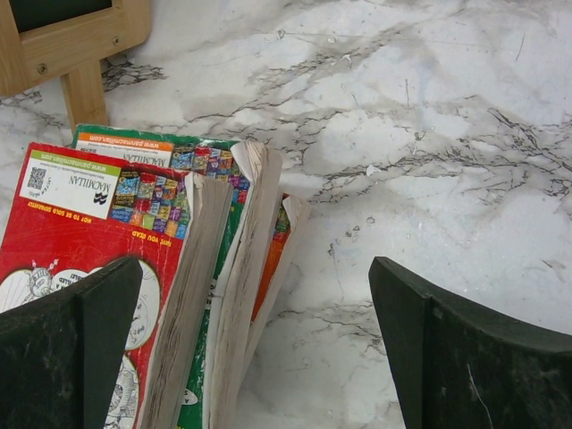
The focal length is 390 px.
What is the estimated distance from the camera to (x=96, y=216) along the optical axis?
0.198m

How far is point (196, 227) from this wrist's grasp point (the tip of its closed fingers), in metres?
0.043

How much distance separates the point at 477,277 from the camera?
27.2 cm

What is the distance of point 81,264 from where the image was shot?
0.643ft

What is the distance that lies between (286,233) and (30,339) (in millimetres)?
178

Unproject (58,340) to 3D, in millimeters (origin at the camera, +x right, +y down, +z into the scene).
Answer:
(-54, 30, 88)

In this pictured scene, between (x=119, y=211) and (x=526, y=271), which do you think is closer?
(x=119, y=211)

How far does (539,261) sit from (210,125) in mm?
260

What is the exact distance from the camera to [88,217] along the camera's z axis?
199mm

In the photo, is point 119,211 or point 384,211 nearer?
point 119,211

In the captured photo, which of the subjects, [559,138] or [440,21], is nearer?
[559,138]

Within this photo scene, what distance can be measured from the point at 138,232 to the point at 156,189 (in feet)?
0.076

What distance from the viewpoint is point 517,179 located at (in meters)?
0.275

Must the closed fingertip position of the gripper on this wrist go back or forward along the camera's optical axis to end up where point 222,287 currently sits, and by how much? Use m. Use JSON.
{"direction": "forward", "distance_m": 0.044}

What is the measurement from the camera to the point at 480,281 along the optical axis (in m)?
0.271

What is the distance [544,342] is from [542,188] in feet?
0.806

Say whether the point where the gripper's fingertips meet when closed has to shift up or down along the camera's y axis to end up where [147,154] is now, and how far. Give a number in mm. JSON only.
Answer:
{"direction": "up", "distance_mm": 54}

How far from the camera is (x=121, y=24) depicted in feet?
0.967

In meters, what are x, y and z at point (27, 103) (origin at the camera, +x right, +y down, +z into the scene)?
(-0.239, -0.103, 0.345)

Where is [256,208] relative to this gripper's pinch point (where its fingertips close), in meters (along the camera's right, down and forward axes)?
(-0.002, -0.022, 0.050)

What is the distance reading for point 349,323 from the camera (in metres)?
0.281

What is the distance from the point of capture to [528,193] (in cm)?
27.3

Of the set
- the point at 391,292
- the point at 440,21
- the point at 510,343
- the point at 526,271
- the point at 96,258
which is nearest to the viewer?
the point at 510,343

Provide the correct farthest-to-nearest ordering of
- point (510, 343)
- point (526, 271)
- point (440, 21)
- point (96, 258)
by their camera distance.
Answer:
1. point (440, 21)
2. point (526, 271)
3. point (96, 258)
4. point (510, 343)

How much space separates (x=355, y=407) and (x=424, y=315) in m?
0.208

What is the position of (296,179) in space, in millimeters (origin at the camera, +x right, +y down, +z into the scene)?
(7, -27, 299)

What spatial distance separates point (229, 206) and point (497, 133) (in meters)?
0.204
